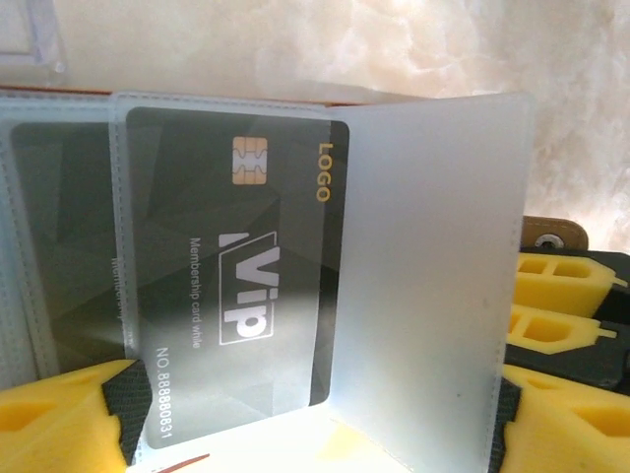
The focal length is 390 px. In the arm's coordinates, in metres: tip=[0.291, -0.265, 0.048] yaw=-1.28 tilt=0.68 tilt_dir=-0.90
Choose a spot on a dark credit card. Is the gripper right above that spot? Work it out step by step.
Dark credit card: at (236, 286)
Going straight down, the gripper lands at: (270, 349)
Offset right in the image ≈ -0.009 m
Offset up in the image ≈ 0.021 m
Image right, in the arm's axes = (cos(yaw), sin(yaw)) = (cos(-1.28), sin(-1.28)) = (0.287, -0.958)
Image up, in the arm's axes = (-sin(yaw), cos(yaw)) = (0.958, 0.287)
Move = offset right · image right + offset up · image up = -0.009 · (0.287, -0.958) + 0.021 · (0.958, 0.287) = (0.018, 0.015) m
Target = tip + move = (0.291, -0.265) + (0.018, 0.015) = (0.309, -0.250) m
Distance to move = √(0.018² + 0.015²) = 0.023 m
Lined up (within 0.02 m)? 0.023 ≥ 0.02, so no
